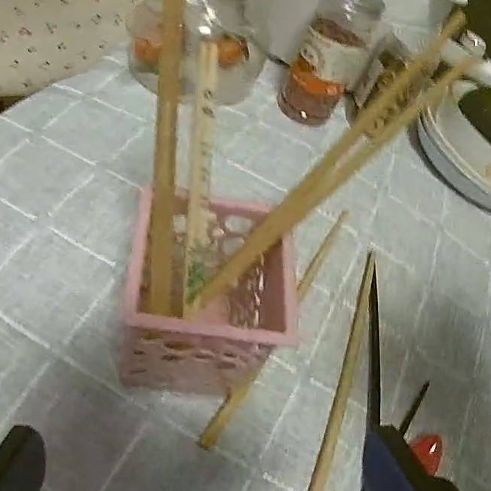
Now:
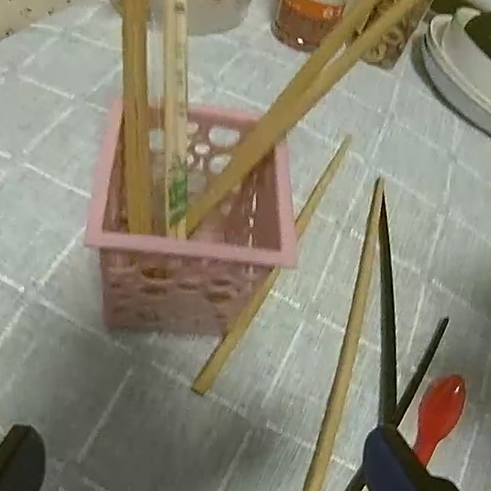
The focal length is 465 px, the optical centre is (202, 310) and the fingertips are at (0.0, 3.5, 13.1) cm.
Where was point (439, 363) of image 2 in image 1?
[419, 423]
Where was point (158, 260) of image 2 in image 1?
[180, 337]
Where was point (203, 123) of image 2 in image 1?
[221, 213]
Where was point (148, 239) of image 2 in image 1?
[174, 320]
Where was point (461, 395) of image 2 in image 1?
[438, 452]
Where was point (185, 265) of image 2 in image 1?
[202, 342]
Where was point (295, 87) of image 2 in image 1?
[304, 187]
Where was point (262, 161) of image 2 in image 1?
[271, 247]
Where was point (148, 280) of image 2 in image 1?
[169, 351]
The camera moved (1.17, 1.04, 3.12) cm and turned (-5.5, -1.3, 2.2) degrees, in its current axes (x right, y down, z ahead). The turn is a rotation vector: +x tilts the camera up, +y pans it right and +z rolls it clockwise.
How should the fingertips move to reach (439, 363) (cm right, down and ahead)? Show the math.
Match in image 1: (419, 423)
Lens distortion: too large to triangulate
Depth ≈ 27.0 cm
Right of the camera ≈ 15.3 cm
Down from the camera ≈ 3.4 cm
From the fingertips = (right, down, depth) − fingertips = (15.3, 3.4, 27.0) − (0.0, 3.5, 13.1) = (15.3, -0.1, 13.9) cm
Between the fingers? no
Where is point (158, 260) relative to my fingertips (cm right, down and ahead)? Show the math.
Match in image 1: (180, 337)
Lens distortion: small
Without the rotation = (180, 337) rotated by (5.5, 1.3, -2.2) degrees = (191, 293)
Disparity in x = 191 − 158 = 33 px
Pixels from centre = 191 − 202 = -11 px
Depth = (focal length × move right − pixels from centre × move ahead) / disparity = (465 × 1.17 − (-11) × 3.12) / 33 = (544.05 − (-34.32)) / 33 = 578.37 / 33 = 17.5 cm
Right of the camera = (x − centre x) × depth / focal length = (158 − 202) × 17.5 / 465 = -1.7 cm
Down from the camera = (y − centre y) × depth / focal length = (260 − 310) × 17.5 / 465 = -1.9 cm
From the fingertips = (right, down, depth) − fingertips = (-1.7, -1.9, 17.5) − (0.0, 3.5, 13.1) = (-1.7, -5.4, 4.4) cm
Between the fingers? no
